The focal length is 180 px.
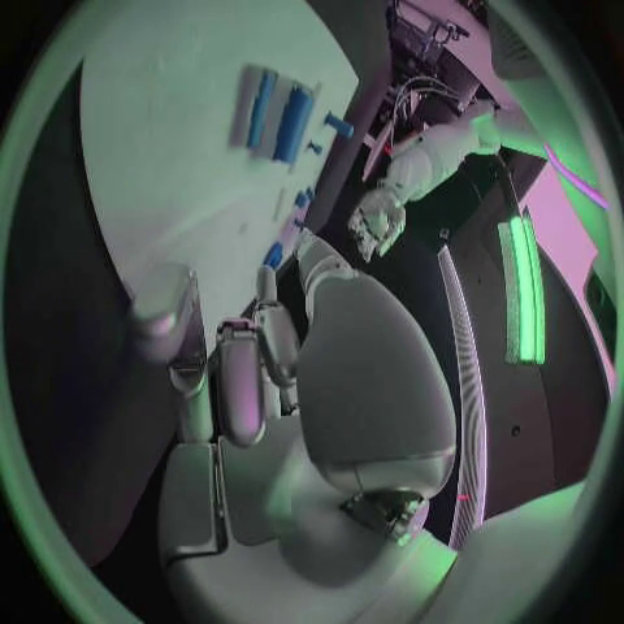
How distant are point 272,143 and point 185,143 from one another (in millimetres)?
85

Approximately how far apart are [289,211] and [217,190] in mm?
199

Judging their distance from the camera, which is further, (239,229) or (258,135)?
(239,229)

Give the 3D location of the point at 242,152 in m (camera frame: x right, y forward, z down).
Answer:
(-0.060, 0.129, -0.116)

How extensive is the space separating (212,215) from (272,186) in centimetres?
10.3

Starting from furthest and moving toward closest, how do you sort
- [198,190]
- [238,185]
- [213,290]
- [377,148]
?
[377,148] → [213,290] → [238,185] → [198,190]

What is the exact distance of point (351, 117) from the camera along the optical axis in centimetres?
31.0

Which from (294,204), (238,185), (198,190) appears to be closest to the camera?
(198,190)

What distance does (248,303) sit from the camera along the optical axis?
0.377 m

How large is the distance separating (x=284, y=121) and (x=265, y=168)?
0.190 feet

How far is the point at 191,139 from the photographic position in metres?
0.079

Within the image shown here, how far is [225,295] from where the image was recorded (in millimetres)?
251

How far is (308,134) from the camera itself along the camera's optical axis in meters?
0.196

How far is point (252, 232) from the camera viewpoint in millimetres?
232

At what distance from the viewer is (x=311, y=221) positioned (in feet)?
1.784

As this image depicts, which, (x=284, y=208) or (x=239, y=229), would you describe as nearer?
(x=239, y=229)

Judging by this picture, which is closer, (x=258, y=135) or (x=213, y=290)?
(x=258, y=135)

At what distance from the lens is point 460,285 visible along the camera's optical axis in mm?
1887

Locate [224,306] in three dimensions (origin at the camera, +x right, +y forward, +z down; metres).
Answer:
(-0.135, 0.263, -0.007)

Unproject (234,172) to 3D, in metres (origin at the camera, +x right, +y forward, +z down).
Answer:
(-0.069, 0.136, -0.104)

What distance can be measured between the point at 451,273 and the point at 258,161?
117.09 inches

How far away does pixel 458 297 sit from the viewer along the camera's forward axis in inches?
74.94

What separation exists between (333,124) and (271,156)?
0.139m
